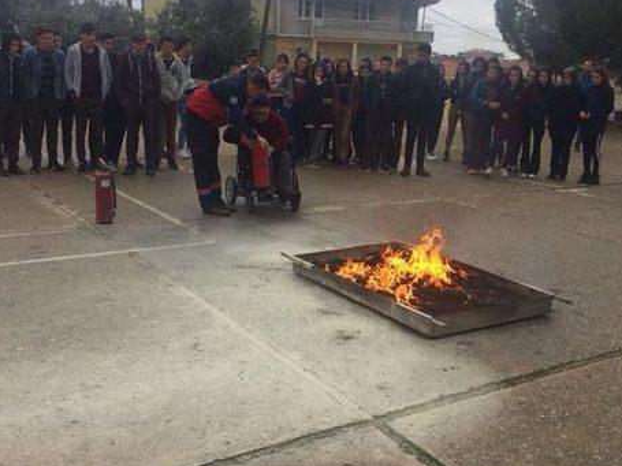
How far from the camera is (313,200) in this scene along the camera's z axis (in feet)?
30.9

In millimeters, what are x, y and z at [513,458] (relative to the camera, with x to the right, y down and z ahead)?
(939, 1046, 3312)

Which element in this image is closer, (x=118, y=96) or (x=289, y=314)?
(x=289, y=314)

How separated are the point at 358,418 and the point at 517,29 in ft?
95.1

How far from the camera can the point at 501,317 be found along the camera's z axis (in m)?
4.98

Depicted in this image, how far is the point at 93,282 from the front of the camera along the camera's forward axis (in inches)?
223

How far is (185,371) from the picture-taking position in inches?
162

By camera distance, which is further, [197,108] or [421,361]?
[197,108]

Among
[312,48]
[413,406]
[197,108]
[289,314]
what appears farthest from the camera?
[312,48]

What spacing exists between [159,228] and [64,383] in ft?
12.2

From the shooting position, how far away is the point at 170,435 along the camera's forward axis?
3.43 metres

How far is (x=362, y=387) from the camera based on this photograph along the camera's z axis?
399 centimetres

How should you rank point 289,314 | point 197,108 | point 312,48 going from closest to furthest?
point 289,314 → point 197,108 → point 312,48

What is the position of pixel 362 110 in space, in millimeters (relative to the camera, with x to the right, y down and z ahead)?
(889, -2104, 12132)

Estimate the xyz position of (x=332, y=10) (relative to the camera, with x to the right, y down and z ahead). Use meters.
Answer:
(1.62, -16.48, 52.37)

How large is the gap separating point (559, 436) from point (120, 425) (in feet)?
7.07

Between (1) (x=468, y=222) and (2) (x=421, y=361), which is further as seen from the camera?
(1) (x=468, y=222)

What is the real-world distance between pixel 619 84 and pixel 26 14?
83.7 feet

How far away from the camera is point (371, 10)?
52968mm

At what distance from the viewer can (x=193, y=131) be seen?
8.20 meters

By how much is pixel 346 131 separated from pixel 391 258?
21.4 ft

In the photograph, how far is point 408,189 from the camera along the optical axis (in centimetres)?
1047

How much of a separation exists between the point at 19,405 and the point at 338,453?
165 cm
